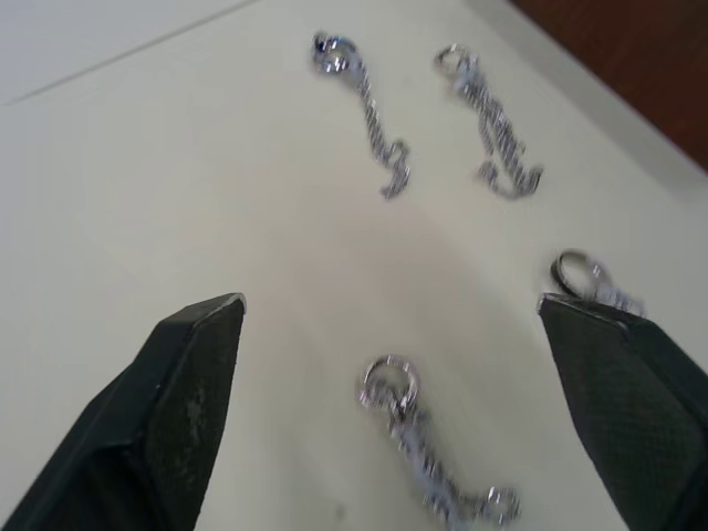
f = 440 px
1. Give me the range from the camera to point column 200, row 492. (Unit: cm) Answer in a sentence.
It's about 7.2 cm away.
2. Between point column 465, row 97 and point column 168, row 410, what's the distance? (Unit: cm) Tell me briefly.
Estimated: 19.1 cm.
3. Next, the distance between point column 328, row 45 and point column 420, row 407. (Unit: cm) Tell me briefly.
Somewhere around 17.3 cm.
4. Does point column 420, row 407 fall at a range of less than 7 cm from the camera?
No
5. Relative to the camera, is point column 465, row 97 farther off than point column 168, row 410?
Yes
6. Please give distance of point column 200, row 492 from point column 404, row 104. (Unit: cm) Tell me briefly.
Around 18.2 cm, point to point.
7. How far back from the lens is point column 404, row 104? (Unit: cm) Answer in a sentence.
The depth is 20.6 cm.
